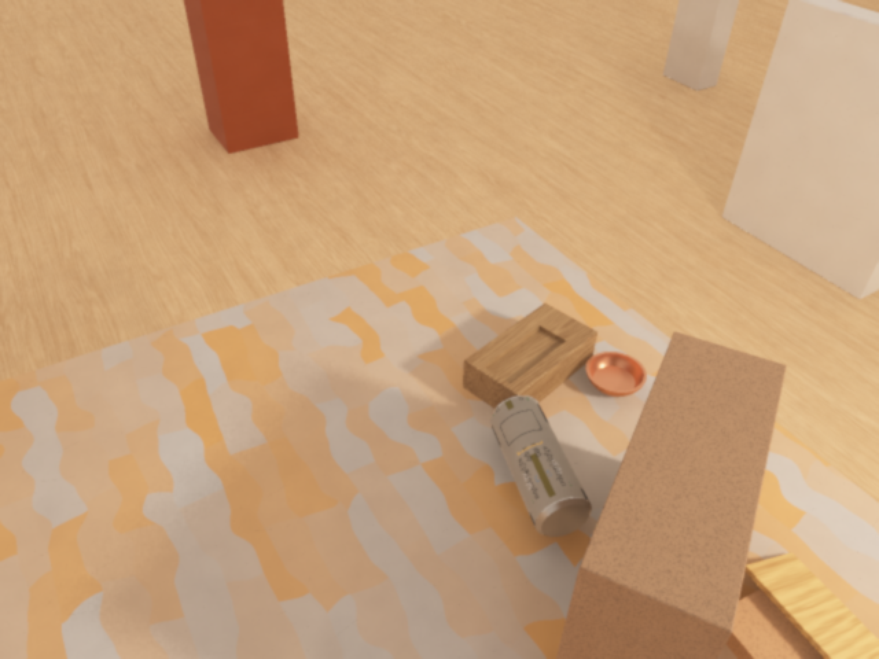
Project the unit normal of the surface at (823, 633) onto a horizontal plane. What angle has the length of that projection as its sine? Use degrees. ~22 degrees.
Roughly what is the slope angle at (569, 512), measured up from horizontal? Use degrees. ~89 degrees.
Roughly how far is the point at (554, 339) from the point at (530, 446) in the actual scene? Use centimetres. ~17.7 centimeters.
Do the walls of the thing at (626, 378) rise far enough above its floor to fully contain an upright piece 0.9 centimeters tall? Yes.
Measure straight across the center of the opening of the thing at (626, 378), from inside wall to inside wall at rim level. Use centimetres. ~5.9 centimeters.
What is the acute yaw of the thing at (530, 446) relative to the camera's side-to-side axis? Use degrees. ~75 degrees.
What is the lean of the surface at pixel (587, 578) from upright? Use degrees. ~1 degree.
